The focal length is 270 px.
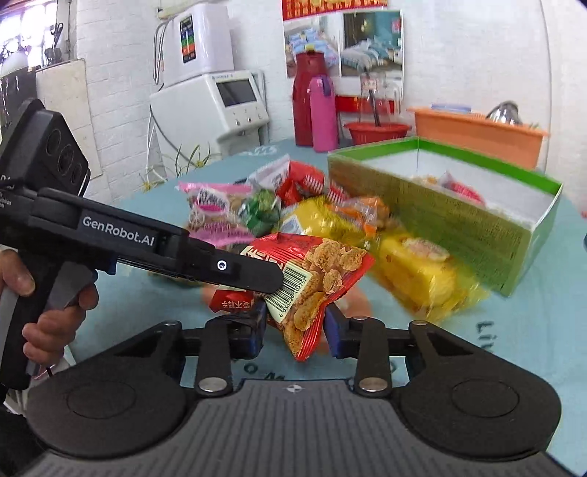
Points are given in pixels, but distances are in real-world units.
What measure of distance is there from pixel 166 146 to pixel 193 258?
1.061m

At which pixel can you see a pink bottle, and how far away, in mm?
[322,113], 616 mm

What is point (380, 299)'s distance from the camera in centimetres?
20.5

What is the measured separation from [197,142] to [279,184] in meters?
0.690

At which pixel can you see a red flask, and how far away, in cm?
[302,102], 70.3 cm

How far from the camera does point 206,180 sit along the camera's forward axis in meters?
0.551

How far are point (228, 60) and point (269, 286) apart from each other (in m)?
0.953

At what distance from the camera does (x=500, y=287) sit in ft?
0.594

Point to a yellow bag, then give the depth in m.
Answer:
[422,271], 0.173 m

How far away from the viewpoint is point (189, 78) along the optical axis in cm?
77.8

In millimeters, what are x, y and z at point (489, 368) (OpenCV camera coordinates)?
(51, 34, 52)

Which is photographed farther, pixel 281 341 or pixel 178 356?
pixel 281 341

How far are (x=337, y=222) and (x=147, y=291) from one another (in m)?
0.198

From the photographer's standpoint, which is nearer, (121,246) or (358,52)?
(121,246)

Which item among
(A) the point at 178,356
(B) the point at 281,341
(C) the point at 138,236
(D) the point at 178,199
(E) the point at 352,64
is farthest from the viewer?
(E) the point at 352,64

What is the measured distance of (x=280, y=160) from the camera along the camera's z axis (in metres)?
0.328

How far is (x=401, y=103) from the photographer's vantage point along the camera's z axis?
0.666 metres

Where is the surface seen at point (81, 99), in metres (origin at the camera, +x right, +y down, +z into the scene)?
(-0.829, -0.533, 0.708)

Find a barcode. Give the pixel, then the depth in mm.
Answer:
(290, 291), 127 mm

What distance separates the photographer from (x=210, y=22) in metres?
0.666

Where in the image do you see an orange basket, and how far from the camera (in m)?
[474, 128], 0.399 m

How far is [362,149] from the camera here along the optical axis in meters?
0.377

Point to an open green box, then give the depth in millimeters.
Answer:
(458, 219), 205 millimeters
